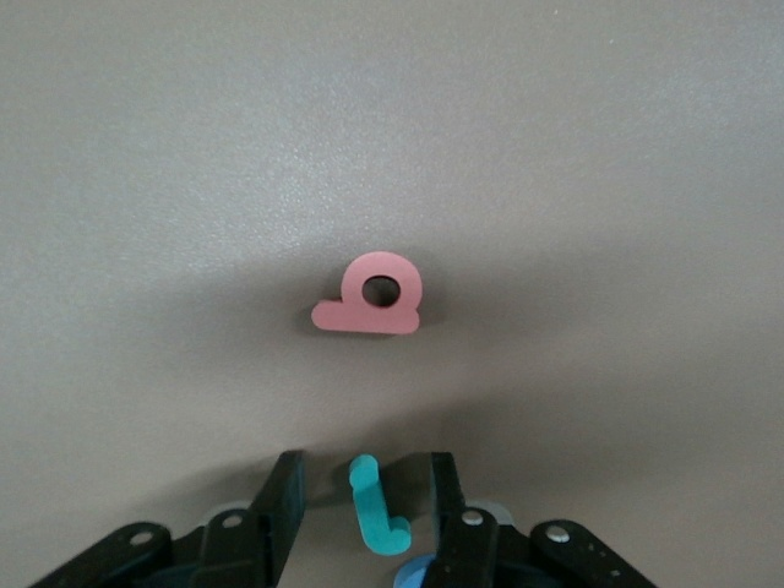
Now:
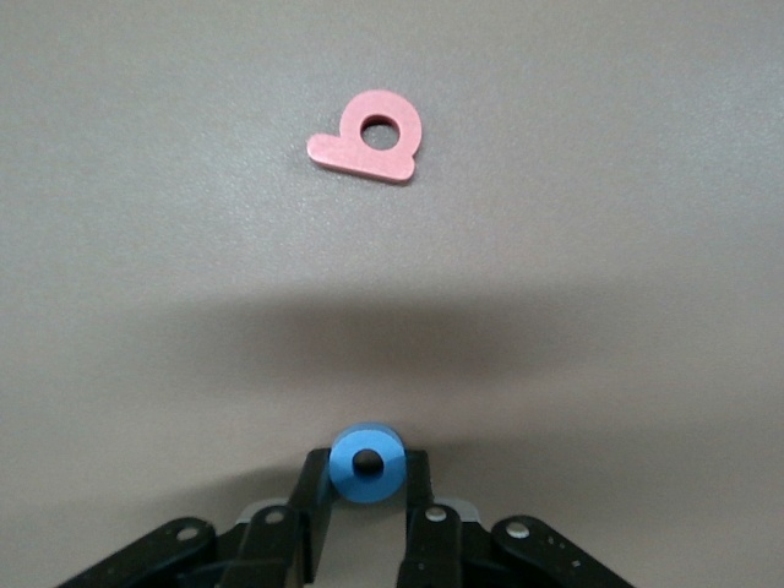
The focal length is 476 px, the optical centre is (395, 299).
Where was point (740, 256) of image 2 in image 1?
[744, 351]
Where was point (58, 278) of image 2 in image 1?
[85, 467]
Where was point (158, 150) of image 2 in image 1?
[166, 332]
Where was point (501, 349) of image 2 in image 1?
[522, 473]
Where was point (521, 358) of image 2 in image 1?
[542, 478]
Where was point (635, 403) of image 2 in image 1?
[656, 504]
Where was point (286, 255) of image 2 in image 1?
[303, 415]
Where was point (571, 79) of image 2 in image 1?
[561, 206]
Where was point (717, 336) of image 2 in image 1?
[729, 429]
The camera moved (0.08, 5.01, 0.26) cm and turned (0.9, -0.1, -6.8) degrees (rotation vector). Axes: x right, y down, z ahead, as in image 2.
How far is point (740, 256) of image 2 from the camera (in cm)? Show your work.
In image 1: (744, 351)
Lens distortion: small
With the camera's turn undone = (744, 351) rotated by (-0.9, 0.1, 6.8) degrees = (737, 400)
Disparity in y = 400 - 256 = 144 px
Pixels from centre = 400 - 299 = 101 px
Depth = (focal length * move down - pixels from centre * move ahead) / disparity = (476 * 5.01 - 101 * 0.26) / 144 = (2384.76 - 26.26) / 144 = 2358.5 / 144 = 16.4 cm
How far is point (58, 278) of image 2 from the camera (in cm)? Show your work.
In image 1: (85, 467)
Lens distortion: small
With the camera's turn undone = (85, 467) rotated by (-0.9, 0.1, 6.8) degrees = (66, 437)
Disparity in y = 437 - 278 = 159 px
Pixels from centre = 437 - 299 = 138 px
Depth = (focal length * move down - pixels from centre * move ahead) / disparity = (476 * 5.01 - 138 * 0.26) / 159 = (2384.76 - 35.88) / 159 = 2348.88 / 159 = 14.8 cm
